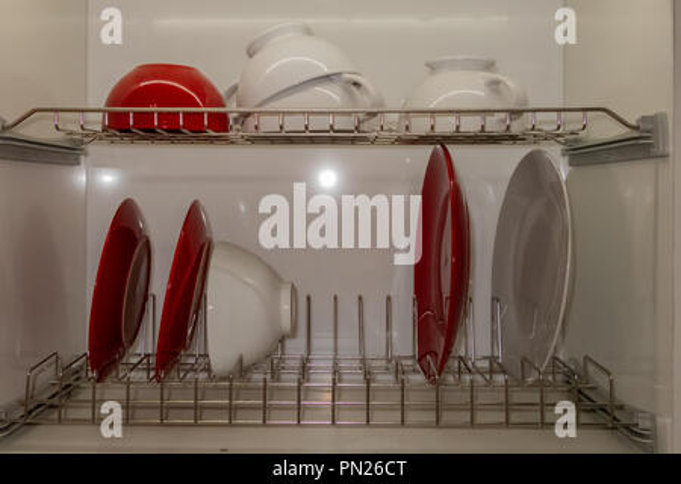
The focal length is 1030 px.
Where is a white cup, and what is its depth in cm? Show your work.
Location: (245, 309)
Edge pixels: (244, 366), (245, 250)
Size in the image = √((245 − 244)² + (366 − 250)²) = 116 px
Real size ≈ 12.7 cm
Distance from the camera = focal length × real size / size in the image = 1030 × 12.7 / 116 = 112.8 cm
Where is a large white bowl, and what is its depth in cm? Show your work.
Location: (320, 100)
Edge pixels: (242, 123), (379, 93)
Size in the image = √((379 − 242)² + (123 − 93)²) = 140 px
Real size ≈ 14.4 cm
Distance from the camera = focal length × real size / size in the image = 1030 × 14.4 / 140 = 105.9 cm
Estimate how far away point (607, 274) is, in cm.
112.6
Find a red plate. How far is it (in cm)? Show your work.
Location: (441, 263)
Edge pixels: (432, 381), (444, 148)
Size in the image = √((444 − 432)² + (381 − 148)²) = 233 px
Real size ≈ 26.3 cm
Distance from the camera = focal length × real size / size in the image = 1030 × 26.3 / 233 = 116.3 cm
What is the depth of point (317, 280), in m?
1.267
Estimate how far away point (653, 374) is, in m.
1.008
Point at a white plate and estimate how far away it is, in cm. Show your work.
Location: (531, 262)
Edge pixels: (525, 374), (537, 150)
Size in the image = √((537 − 525)² + (374 − 150)²) = 224 px
Real size ≈ 25.1 cm
Distance from the camera = focal length × real size / size in the image = 1030 × 25.1 / 224 = 115.4 cm
